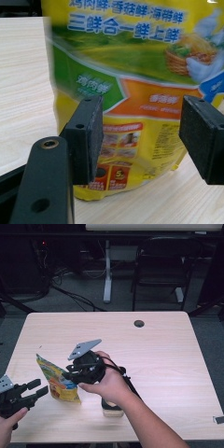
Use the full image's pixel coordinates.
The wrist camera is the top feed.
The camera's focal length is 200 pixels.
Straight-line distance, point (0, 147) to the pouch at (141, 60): 7 in.
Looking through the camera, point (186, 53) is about 5 in away.
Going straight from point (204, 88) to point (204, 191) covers 6 in.
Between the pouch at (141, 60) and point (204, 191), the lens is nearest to the pouch at (141, 60).
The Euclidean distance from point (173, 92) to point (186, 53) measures 1 in.
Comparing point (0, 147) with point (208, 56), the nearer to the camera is point (208, 56).
